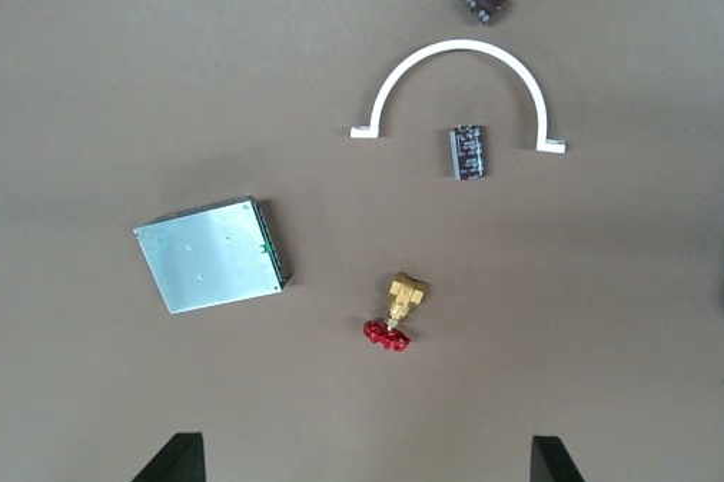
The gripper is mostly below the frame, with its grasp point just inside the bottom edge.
### Please tell me the depth of the white curved bracket as seen from the camera. (in cm)
48.5 cm

### on the wrist cam picture how far up or down is the white curved bracket from where the fingers aim
(in cm)
up: 21.8 cm

### gripper to the white curved bracket: go left or go right?
right

